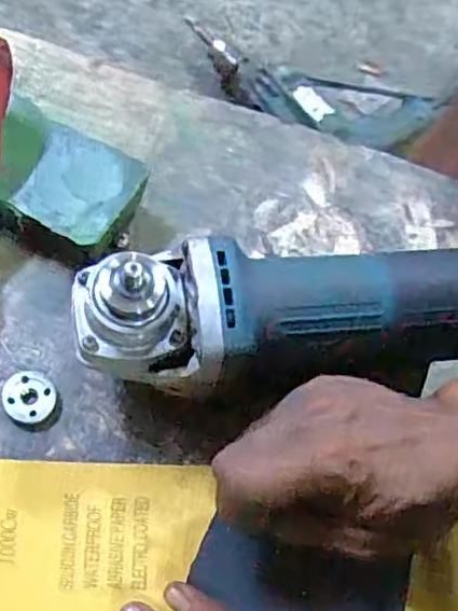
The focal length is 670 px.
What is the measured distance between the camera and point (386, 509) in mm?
290

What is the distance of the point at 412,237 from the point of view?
1.434 ft

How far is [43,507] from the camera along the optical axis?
0.33 m

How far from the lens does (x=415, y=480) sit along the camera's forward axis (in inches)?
11.61

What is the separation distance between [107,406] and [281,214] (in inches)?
6.43

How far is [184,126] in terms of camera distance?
1.485ft

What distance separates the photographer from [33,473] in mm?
333

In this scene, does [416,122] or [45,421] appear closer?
[45,421]

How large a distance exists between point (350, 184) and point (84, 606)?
0.30 m

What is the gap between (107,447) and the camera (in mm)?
352

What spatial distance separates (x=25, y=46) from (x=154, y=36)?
673mm

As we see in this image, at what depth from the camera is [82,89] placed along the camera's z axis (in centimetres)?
46.1

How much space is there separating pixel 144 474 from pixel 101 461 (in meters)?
0.02

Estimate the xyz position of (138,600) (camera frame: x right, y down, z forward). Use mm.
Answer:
(-46, 151, 319)

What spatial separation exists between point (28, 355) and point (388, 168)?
0.26 meters

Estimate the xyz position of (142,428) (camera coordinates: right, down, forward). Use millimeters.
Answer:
(-48, 69, 360)

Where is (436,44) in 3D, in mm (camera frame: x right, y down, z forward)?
(308, -386, 1152)

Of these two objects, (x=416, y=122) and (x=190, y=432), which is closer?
(x=190, y=432)

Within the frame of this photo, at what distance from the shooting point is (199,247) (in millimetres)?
331

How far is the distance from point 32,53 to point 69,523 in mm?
316
